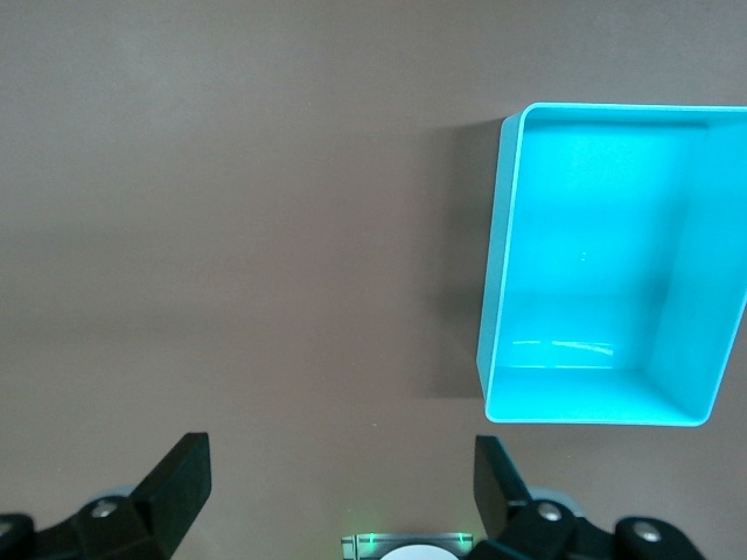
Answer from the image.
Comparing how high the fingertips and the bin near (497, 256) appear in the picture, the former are lower.
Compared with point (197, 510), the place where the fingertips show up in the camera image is higher.
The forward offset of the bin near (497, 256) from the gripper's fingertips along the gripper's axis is 0.309 m.
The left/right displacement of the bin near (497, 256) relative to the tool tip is 0.139 m to the right.
